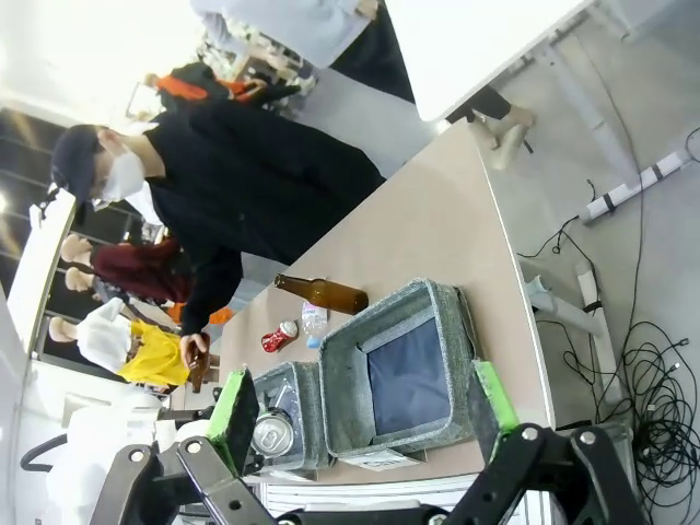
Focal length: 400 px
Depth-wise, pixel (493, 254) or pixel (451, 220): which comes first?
pixel (493, 254)
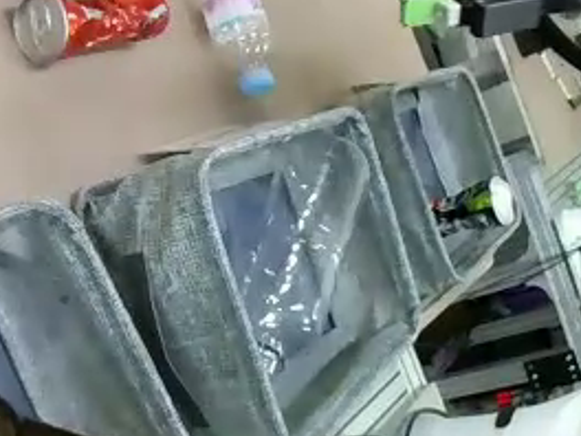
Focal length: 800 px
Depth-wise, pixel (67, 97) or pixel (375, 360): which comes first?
pixel (67, 97)
